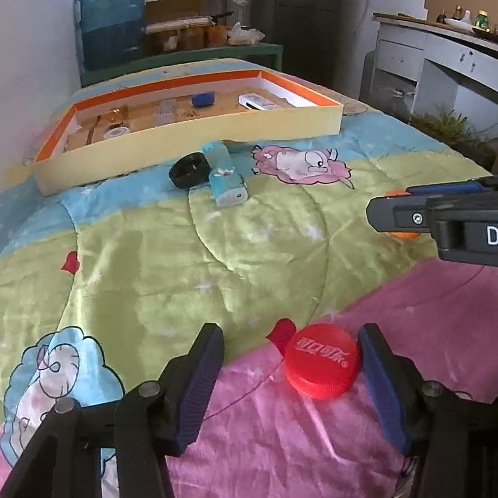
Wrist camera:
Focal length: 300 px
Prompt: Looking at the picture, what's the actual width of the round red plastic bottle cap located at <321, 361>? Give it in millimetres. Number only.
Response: 28

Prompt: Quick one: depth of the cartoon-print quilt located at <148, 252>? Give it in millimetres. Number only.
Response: 157

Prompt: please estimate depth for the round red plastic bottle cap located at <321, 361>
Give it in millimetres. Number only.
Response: 107

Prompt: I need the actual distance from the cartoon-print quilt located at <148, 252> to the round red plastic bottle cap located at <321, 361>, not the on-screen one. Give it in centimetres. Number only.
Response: 11.2

